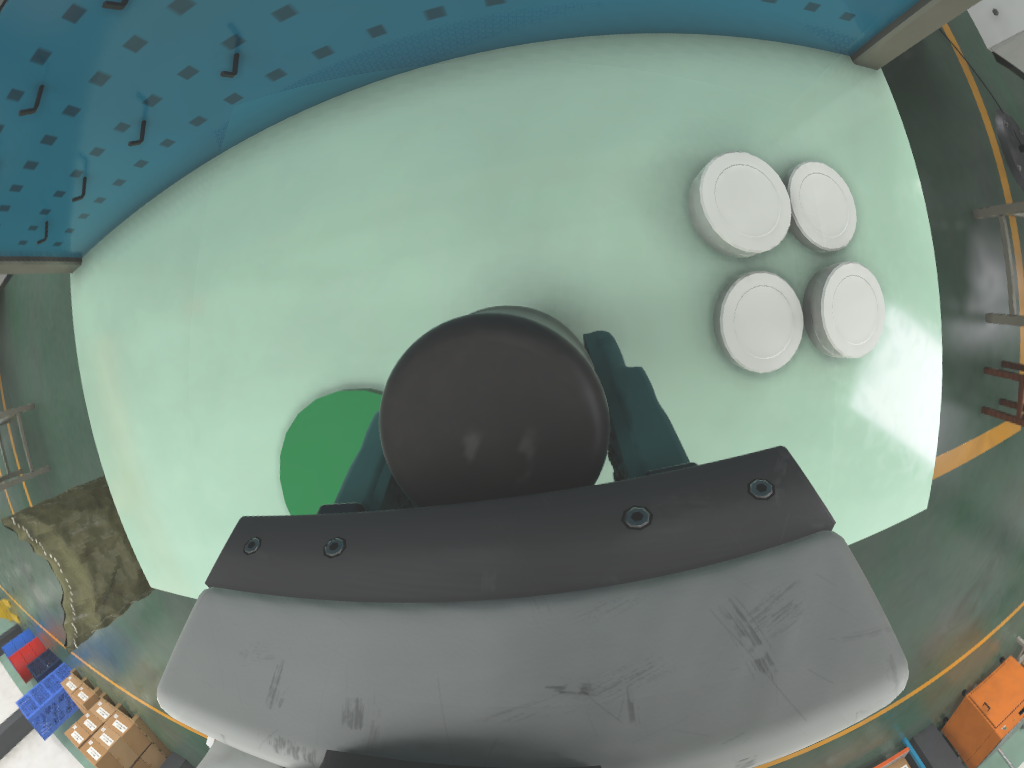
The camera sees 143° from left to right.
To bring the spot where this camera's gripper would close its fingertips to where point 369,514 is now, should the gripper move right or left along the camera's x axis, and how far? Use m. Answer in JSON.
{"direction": "left", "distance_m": 0.026}

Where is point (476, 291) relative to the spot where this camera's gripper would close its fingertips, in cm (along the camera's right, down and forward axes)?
(-2.4, -5.8, 12.2)

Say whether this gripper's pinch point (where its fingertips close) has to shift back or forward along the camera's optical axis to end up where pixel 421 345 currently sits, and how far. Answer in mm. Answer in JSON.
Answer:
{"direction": "back", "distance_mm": 70}

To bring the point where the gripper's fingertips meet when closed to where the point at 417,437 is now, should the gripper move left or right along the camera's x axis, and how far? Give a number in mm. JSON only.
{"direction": "left", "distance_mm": 20}

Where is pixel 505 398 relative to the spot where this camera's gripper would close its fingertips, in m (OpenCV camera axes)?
(-0.001, 0.008, -0.071)

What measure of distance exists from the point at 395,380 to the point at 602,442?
0.148 ft

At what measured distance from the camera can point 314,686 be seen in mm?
40

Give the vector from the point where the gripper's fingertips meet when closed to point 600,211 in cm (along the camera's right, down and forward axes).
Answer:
(6.0, -11.2, 10.6)

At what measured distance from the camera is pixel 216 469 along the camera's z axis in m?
0.323

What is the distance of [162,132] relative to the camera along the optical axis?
0.198 metres

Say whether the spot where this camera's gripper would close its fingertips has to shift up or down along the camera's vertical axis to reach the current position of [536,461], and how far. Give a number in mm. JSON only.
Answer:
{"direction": "down", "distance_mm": 21}

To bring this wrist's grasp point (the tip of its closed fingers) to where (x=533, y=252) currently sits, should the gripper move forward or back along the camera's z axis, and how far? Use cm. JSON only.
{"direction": "forward", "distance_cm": 11.5}

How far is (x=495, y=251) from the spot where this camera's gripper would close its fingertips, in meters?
0.145

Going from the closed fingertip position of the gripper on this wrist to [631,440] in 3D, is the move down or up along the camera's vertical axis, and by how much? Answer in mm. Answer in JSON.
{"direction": "down", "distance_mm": 18}

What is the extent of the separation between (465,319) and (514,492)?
3.8cm

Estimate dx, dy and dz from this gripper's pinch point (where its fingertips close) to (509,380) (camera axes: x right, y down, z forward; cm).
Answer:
(0.0, 0.4, -7.1)

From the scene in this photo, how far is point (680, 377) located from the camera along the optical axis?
272mm

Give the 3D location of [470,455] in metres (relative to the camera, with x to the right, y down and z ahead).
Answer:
(-0.009, 0.015, 0.084)

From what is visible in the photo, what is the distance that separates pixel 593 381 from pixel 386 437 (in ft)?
0.150

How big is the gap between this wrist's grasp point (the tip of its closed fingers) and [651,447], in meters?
0.075
